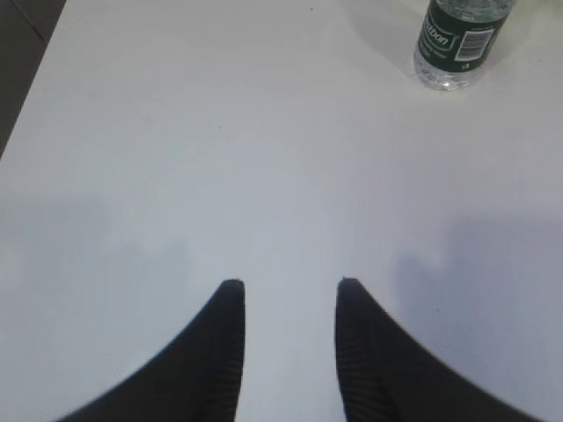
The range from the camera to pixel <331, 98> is 38.7 centimeters.
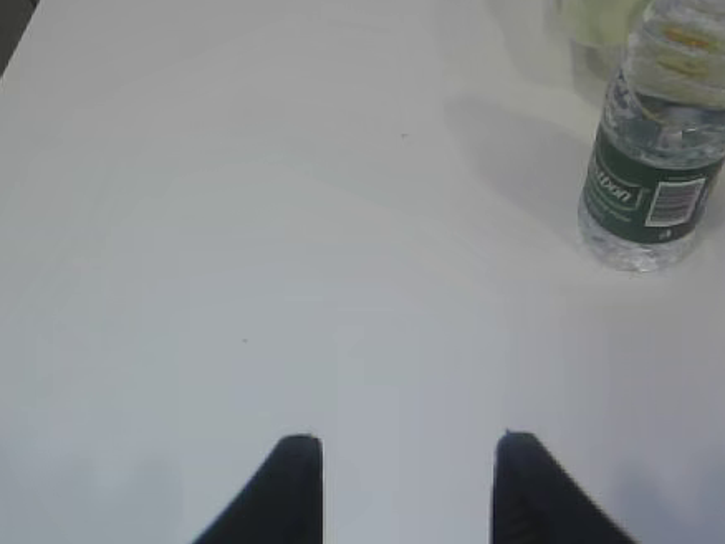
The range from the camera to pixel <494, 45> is 51.9 centimeters.
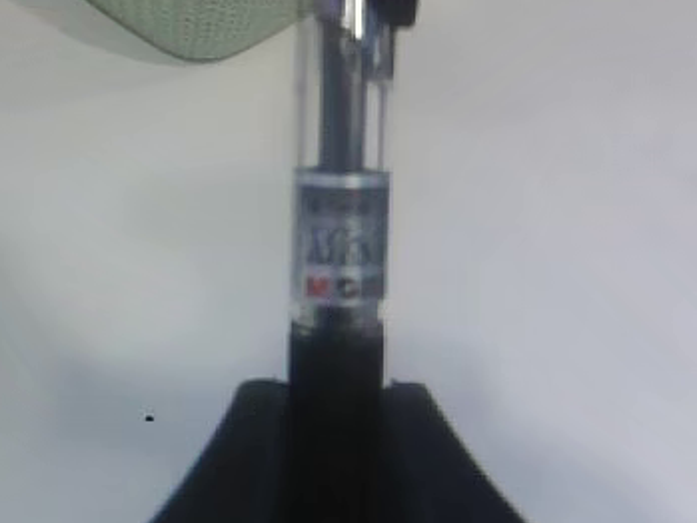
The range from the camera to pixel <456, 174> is 48.5 centimeters.
